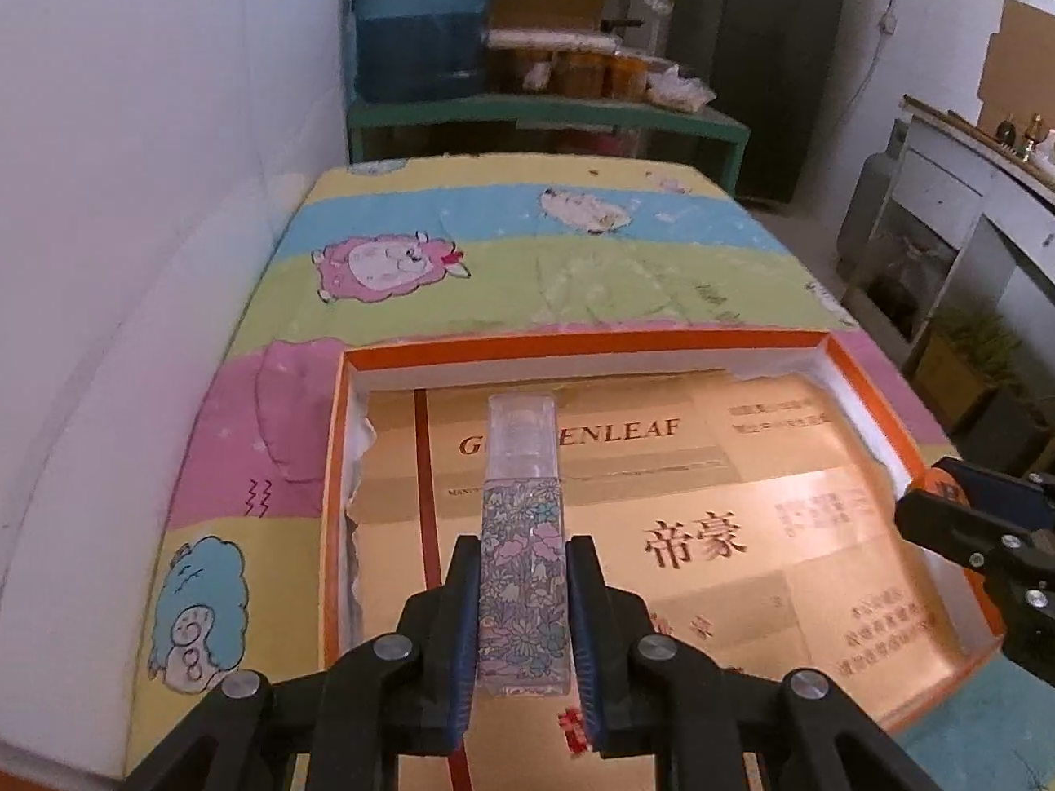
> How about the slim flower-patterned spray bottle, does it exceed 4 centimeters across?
No.
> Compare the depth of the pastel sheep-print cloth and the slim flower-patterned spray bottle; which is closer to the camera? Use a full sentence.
In the depth comparison of the pastel sheep-print cloth and the slim flower-patterned spray bottle, the closer one is the slim flower-patterned spray bottle.
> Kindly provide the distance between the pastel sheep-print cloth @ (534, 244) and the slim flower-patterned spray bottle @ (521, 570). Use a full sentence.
The straight-line distance between the pastel sheep-print cloth and the slim flower-patterned spray bottle is 33.6 centimeters.
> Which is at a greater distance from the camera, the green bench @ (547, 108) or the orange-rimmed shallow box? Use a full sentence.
Comparing the orange-rimmed shallow box and the green bench, the more distant object is the green bench.
